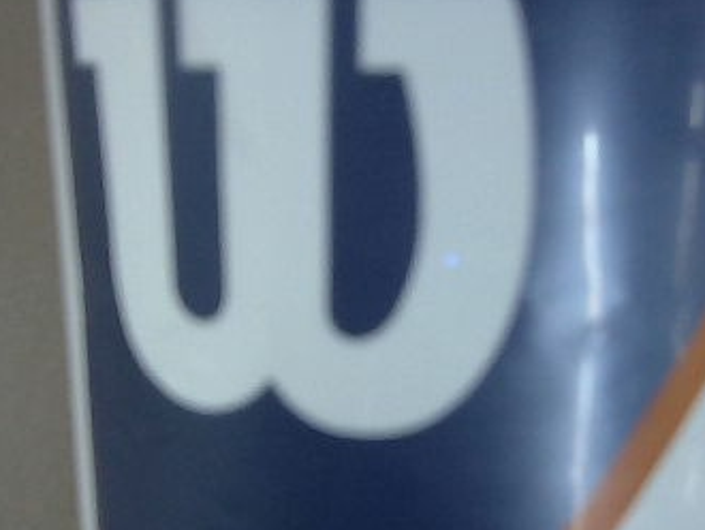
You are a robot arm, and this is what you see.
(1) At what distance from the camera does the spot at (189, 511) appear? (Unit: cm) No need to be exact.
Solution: 9 centimeters.
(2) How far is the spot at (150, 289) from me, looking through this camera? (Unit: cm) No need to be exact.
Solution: 9 centimeters.
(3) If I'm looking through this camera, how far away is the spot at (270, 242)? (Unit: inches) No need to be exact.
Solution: 3 inches.
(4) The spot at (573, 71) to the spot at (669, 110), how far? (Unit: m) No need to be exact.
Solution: 0.01 meters.
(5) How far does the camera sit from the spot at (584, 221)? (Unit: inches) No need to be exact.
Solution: 3 inches.
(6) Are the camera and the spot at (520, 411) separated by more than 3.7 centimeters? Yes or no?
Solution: Yes.
